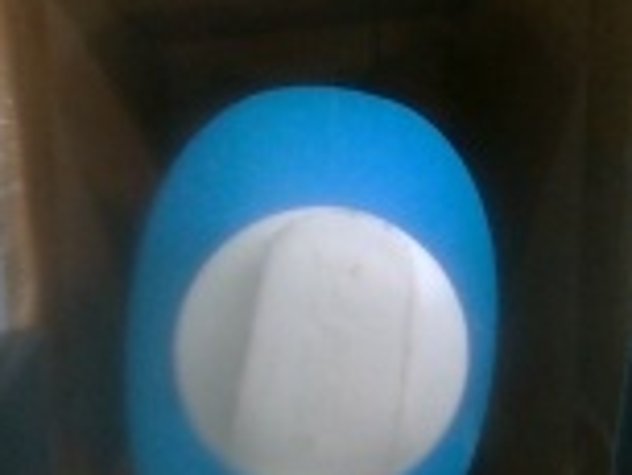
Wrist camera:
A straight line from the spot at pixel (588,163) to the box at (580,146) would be 0.5 centimetres long.
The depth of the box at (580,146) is 16.0 centimetres.
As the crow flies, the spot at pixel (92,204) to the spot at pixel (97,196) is 0.4 centimetres.
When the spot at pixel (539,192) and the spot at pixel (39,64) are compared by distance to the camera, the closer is the spot at pixel (39,64).
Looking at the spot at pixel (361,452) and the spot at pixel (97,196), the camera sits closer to the spot at pixel (361,452).
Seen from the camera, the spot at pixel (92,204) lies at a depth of 17.6 centimetres.
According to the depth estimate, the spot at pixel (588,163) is 15.7 centimetres from the camera.
